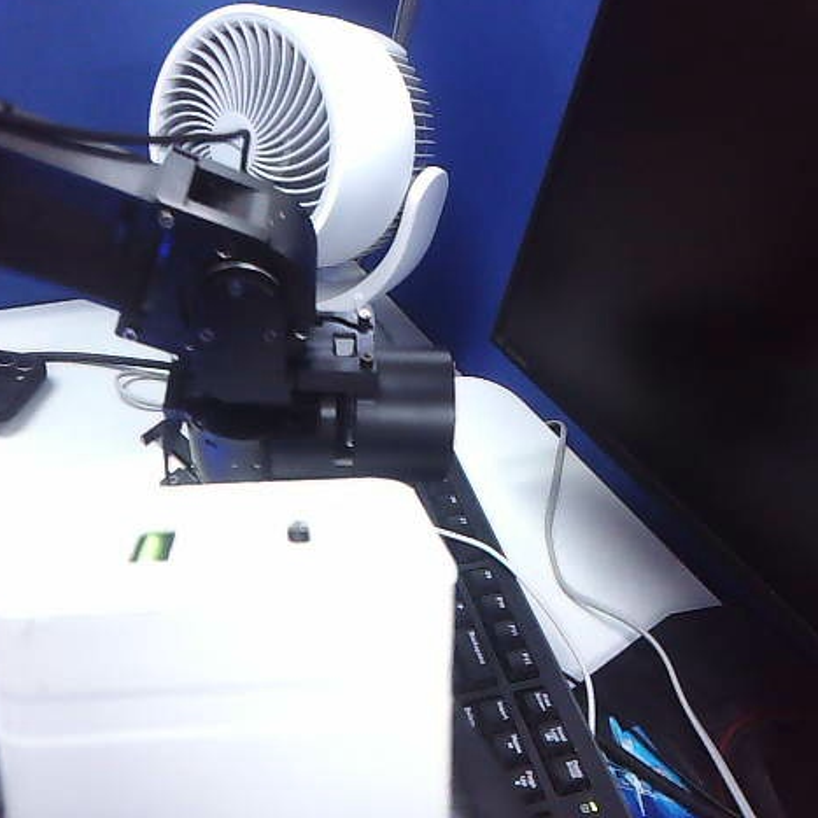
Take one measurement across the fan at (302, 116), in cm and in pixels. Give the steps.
Actual size ≈ 24.7 cm
Edge pixels: (206, 15), (426, 246)
Size in pixels = √((426 − 206)² + (246 − 15)²) = 319 px
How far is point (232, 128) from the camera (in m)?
0.60
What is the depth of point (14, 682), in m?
0.07
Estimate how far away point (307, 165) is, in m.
0.58
